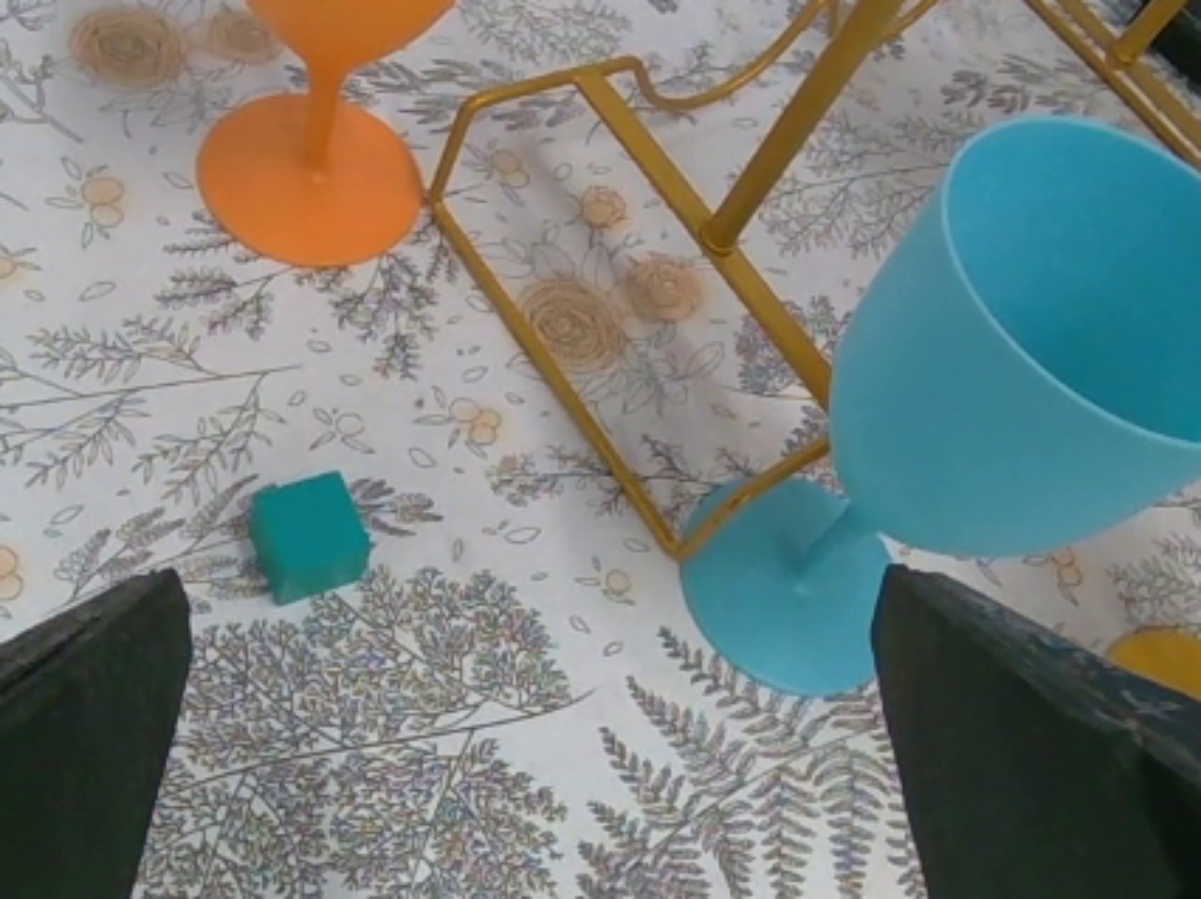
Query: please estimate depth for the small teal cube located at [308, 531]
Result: 32.6 centimeters
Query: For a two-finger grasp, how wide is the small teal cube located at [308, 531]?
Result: 2.7 centimeters
